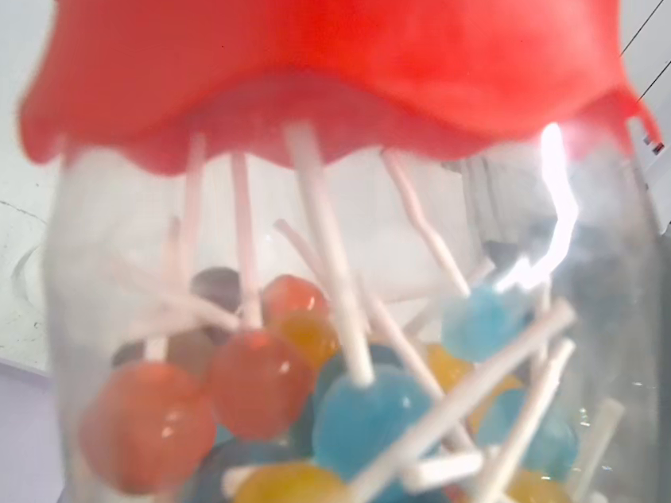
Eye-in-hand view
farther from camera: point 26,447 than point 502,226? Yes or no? yes
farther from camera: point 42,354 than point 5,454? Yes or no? yes
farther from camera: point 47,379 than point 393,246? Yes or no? yes
